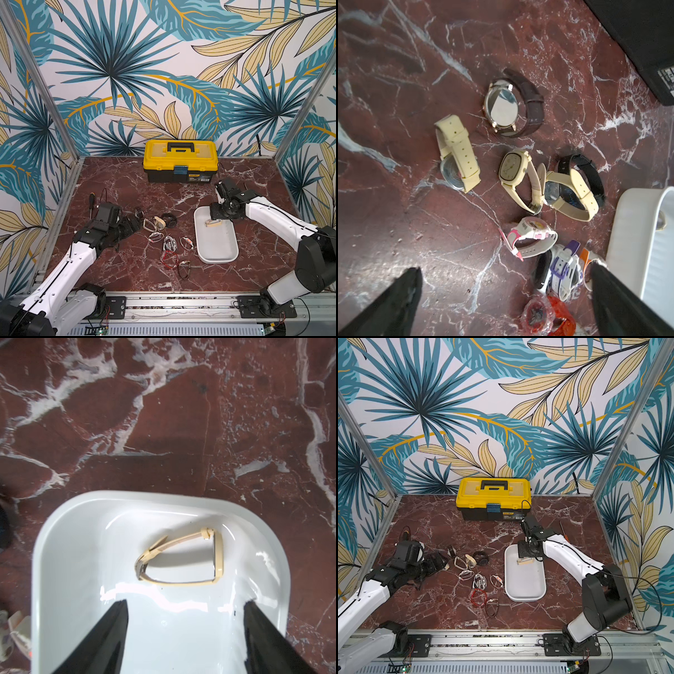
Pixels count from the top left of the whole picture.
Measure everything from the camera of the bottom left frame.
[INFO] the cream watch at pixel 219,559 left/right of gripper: right
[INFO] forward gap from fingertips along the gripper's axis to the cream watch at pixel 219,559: 5.1 centimeters
